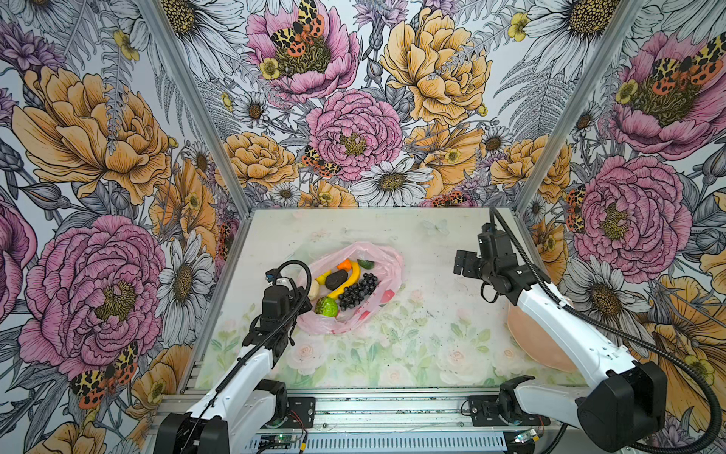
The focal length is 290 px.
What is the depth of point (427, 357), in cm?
85.0
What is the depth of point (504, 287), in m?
0.573
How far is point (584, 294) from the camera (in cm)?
90.9
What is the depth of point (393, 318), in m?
0.926
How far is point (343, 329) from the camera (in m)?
0.846
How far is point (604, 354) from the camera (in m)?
0.433
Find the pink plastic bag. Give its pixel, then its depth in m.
(391, 271), 0.957 m
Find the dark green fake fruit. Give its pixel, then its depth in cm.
(368, 264), 101.1 cm
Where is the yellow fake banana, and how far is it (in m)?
(356, 269), 1.018 m
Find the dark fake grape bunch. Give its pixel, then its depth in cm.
(351, 296), 93.0 cm
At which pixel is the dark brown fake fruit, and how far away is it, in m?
(335, 279), 0.965 m
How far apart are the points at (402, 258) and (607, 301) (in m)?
0.603
